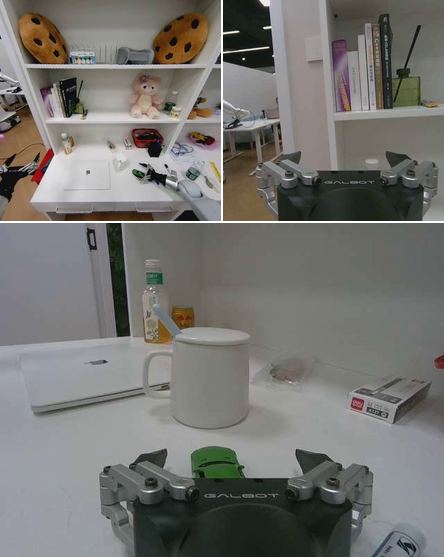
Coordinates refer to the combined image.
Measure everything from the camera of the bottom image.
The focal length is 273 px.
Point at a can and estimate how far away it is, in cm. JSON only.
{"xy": [182, 317], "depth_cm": 74.4}
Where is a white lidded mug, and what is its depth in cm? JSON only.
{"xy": [209, 378], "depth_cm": 27.7}
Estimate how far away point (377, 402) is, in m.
0.327
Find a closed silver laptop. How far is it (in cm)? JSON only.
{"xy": [84, 372], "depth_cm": 43.6}
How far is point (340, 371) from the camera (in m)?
0.518
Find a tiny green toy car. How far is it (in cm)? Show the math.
Position in the image: (217, 463)
Edge pixels: (191, 462), (238, 462)
Span in the image = 238 - 191 = 47 px
Physical span ≈ 3.7 cm
Distance from the camera = focal length · physical span / span in the image = 273 · 3.7 / 47 = 21.5 cm
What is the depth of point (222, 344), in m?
0.267
